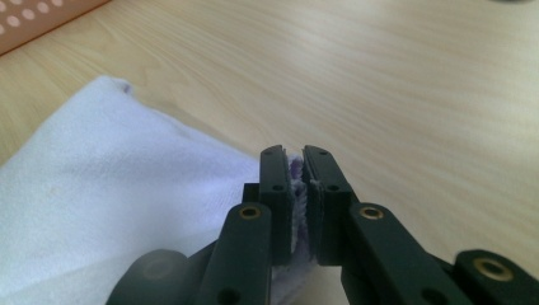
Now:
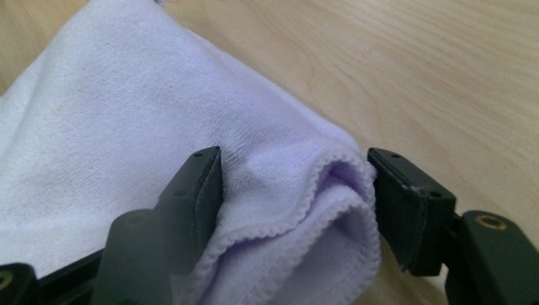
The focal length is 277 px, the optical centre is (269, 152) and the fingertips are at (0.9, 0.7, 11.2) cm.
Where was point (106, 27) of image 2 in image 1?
[87, 117]
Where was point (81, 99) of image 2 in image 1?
[70, 178]
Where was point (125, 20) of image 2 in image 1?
[104, 111]
